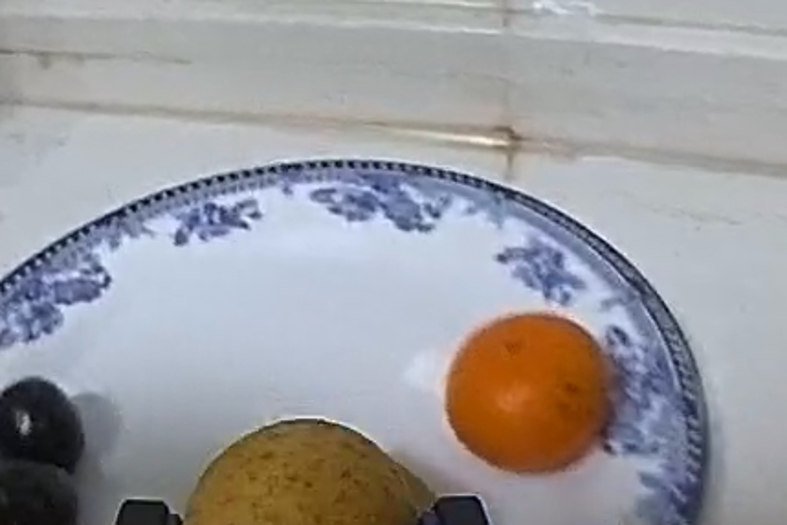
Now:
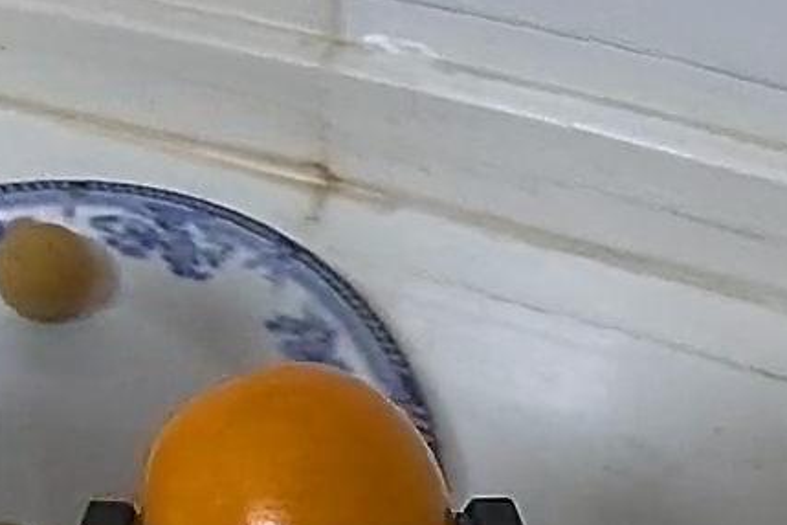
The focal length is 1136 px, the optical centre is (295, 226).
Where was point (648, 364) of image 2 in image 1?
out of view
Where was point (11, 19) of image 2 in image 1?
[195, 32]
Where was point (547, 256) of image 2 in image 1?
[720, 178]
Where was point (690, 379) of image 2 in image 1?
out of view
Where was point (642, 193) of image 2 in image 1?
out of view
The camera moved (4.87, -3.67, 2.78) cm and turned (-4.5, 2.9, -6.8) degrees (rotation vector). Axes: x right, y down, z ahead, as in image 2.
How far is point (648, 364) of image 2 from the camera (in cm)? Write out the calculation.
In image 1: out of view, so can't triangulate
Depth ≈ 29.8 cm
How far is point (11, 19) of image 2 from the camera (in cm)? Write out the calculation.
In image 1: (195, 32)
Lens distortion: too large to triangulate
Depth ≈ 36.8 cm
